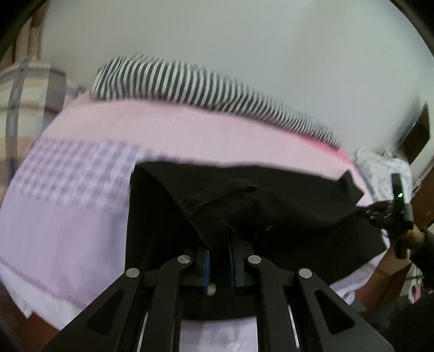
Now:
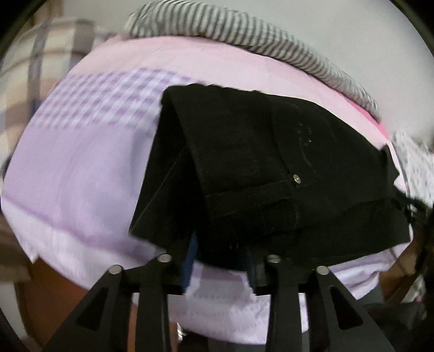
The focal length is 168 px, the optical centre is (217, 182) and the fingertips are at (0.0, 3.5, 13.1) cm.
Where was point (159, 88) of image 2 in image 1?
[126, 166]
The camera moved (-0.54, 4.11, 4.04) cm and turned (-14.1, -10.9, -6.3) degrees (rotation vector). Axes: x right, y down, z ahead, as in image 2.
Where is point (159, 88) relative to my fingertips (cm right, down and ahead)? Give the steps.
Same point in image 1: (126, 166)
Lens distortion: too large to triangulate
Depth by eye ≈ 21.8 cm
Right of the camera ≈ -8.9 cm
Down from the camera ≈ -14.6 cm
From the fingertips = (right, down, depth) - fingertips = (-8.9, -14.6, 21.8) - (0.0, 3.5, 13.1) = (-8.9, -18.1, 8.7) cm
Between the fingers? no
